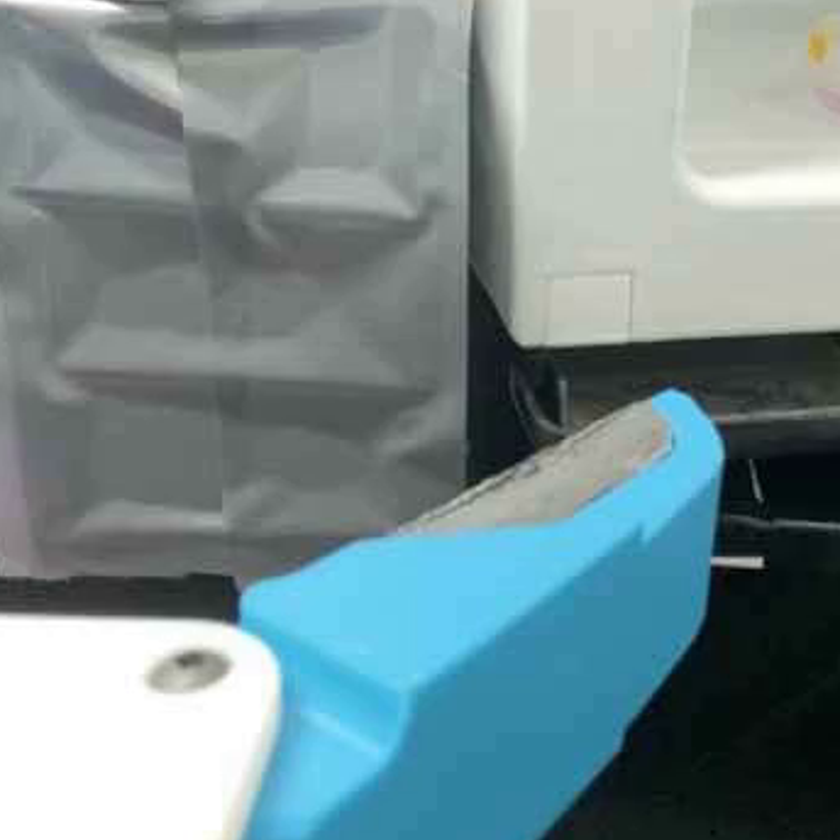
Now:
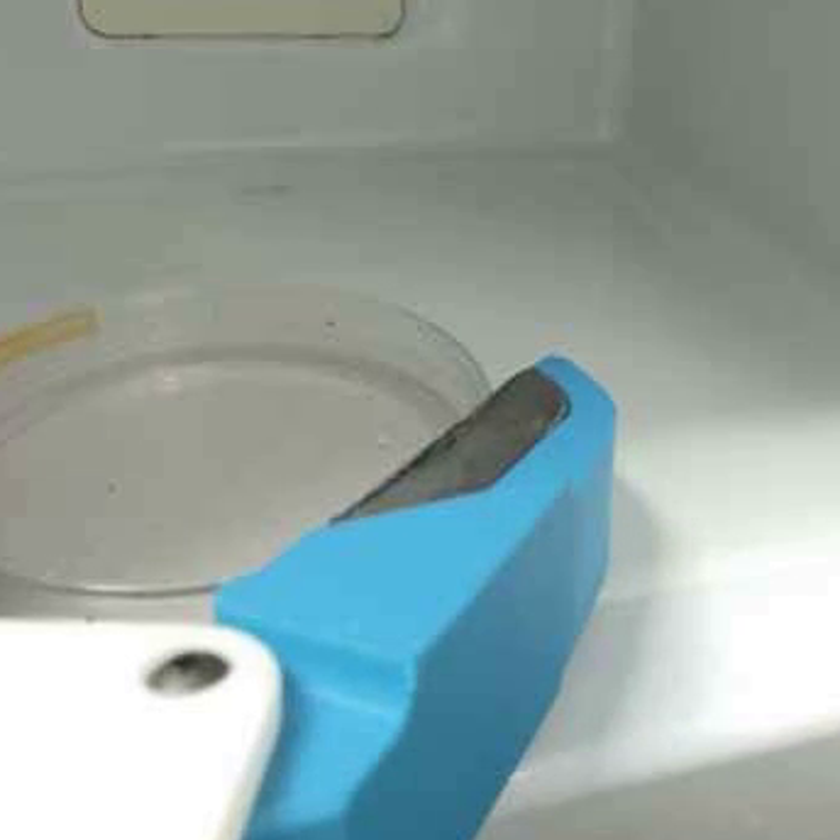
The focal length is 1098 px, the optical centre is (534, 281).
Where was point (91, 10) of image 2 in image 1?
out of view
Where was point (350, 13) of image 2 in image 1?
out of view
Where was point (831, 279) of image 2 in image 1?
out of view
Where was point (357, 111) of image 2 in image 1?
out of view
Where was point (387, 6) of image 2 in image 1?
out of view
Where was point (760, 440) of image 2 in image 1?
out of view
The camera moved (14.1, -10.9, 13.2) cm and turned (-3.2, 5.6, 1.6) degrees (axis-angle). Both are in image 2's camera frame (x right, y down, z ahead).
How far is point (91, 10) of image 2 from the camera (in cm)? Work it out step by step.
In image 1: out of view, so can't triangulate
Estimated depth ≈ 33.3 cm
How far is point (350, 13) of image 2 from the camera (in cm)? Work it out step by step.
In image 1: out of view, so can't triangulate
Estimated depth ≈ 35.2 cm
